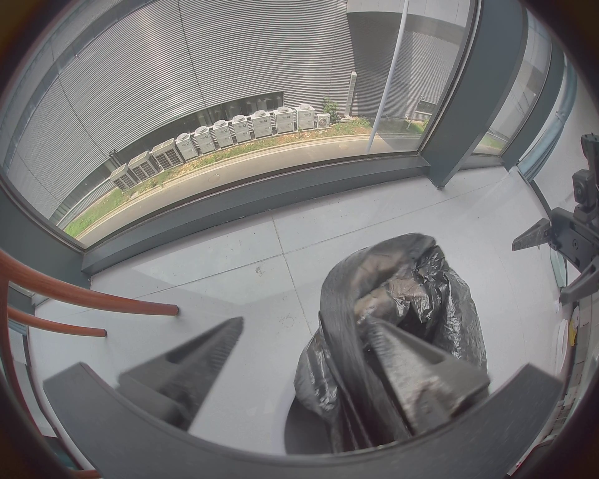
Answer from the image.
> Hey, which is nearer the camera, the spot at pixel x=339, y=149 or the spot at pixel x=340, y=126?
the spot at pixel x=340, y=126
> Estimate the distance from the camera to the spot at pixel x=164, y=301. (Unit: mm)
approx. 332 mm
> What's the camera's distance to the spot at pixel x=257, y=227 (mm)?
approx. 427 mm
> The spot at pixel x=221, y=238 is how far from the spot at pixel x=340, y=126 (mm)?
approx. 454 mm
